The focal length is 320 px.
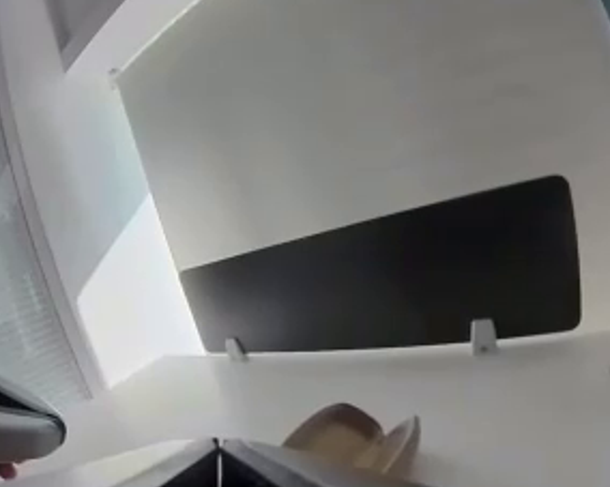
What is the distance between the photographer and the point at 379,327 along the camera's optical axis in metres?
0.581

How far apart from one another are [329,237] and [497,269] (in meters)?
0.273

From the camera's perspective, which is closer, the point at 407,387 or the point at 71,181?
the point at 407,387

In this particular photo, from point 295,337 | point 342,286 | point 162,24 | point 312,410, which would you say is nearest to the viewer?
point 312,410

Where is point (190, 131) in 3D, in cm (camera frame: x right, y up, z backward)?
(-31.5, 32.7, -86.5)

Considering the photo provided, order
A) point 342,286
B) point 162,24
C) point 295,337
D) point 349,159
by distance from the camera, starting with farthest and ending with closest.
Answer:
point 162,24
point 349,159
point 295,337
point 342,286

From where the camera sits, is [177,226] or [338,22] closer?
[338,22]

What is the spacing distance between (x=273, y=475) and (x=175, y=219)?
97.1 cm

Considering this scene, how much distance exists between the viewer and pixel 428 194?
67.5 centimetres

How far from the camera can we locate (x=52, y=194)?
28.19 inches

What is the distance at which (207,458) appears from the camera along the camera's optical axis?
0.285 feet

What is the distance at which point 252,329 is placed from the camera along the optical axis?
0.698 meters

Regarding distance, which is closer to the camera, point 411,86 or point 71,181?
point 411,86

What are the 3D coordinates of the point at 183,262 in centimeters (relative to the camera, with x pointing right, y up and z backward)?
(-38.1, -5.8, -96.9)

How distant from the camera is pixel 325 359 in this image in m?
0.641

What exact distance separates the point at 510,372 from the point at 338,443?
0.279m

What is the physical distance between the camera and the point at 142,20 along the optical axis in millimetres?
767

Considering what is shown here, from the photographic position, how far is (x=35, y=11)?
0.738m

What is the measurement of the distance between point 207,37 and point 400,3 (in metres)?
0.493

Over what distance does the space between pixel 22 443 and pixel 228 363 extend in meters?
0.631

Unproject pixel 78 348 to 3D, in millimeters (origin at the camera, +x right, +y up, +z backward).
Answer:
(-588, -275, -683)

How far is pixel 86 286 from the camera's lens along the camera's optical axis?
750mm

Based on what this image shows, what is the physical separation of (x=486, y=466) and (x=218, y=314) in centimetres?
60.2
